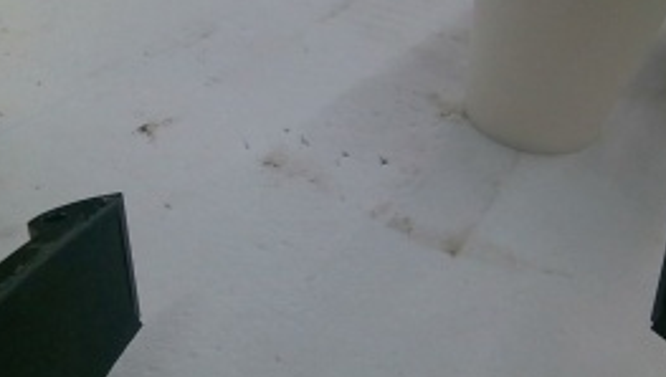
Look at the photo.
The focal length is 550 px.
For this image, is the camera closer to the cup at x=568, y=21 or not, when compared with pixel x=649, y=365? no
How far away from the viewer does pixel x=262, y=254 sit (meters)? About 0.161m from the camera.
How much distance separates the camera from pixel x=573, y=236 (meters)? Estimated at 0.171m.
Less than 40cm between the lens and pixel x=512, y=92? yes
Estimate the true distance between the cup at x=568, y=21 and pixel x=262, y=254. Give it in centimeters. Around 11.5cm, point to point.
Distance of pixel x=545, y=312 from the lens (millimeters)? 149mm from the camera.
